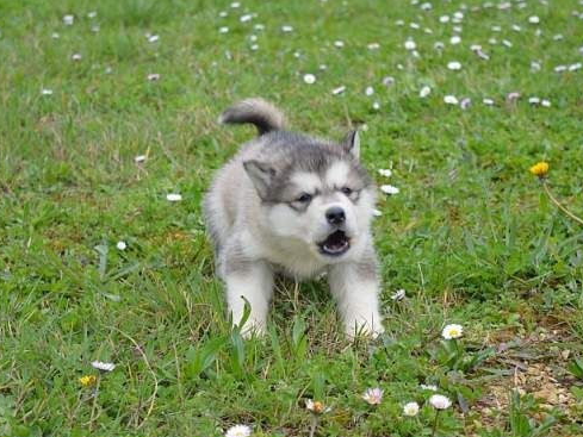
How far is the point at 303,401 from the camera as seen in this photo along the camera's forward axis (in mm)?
3066

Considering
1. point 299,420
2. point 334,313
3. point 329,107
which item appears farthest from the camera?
point 329,107

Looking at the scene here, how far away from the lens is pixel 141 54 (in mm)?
7360

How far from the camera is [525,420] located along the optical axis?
2846 millimetres

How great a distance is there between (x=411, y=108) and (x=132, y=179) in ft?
6.64

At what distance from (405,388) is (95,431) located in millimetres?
1054

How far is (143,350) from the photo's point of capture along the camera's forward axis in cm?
337

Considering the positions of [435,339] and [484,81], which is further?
[484,81]

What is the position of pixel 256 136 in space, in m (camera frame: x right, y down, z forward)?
(-0.20, -0.46, 5.02)

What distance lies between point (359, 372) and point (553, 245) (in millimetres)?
1363

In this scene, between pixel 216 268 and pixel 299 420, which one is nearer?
pixel 299 420

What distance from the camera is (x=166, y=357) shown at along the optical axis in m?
3.28

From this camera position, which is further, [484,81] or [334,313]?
[484,81]

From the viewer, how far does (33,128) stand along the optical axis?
5.68 metres

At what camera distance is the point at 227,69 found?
6.98m

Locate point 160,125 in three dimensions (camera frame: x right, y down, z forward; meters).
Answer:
(-0.86, -0.61, 5.85)

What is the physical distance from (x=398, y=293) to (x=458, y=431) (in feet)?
3.28

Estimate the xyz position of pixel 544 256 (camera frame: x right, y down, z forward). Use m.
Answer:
(1.12, 0.17, 3.96)

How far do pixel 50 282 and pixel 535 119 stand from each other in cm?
336

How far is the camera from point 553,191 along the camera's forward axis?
16.0ft

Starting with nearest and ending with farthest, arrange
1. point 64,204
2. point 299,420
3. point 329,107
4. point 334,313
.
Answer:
1. point 299,420
2. point 334,313
3. point 64,204
4. point 329,107

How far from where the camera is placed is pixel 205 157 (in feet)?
18.4

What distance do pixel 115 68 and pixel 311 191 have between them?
3.85 metres
